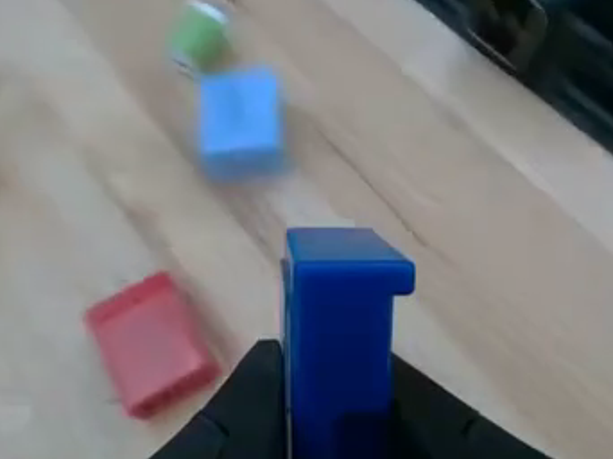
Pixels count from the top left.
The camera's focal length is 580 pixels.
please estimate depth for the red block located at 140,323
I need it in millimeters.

276 mm

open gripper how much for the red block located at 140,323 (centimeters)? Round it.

5 cm

